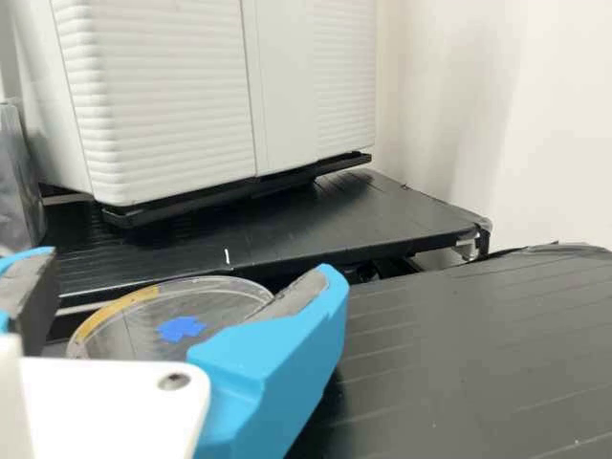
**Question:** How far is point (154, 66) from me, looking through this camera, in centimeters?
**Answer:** It's about 29.5 centimeters away.

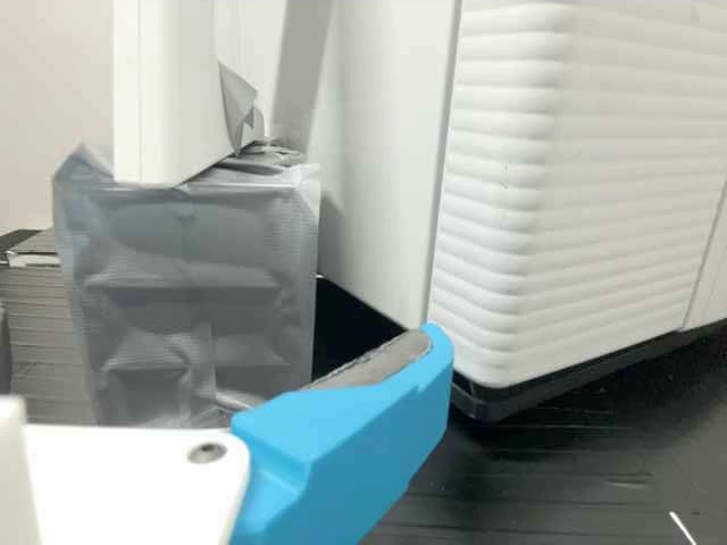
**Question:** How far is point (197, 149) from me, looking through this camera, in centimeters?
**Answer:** It's about 17.9 centimeters away.

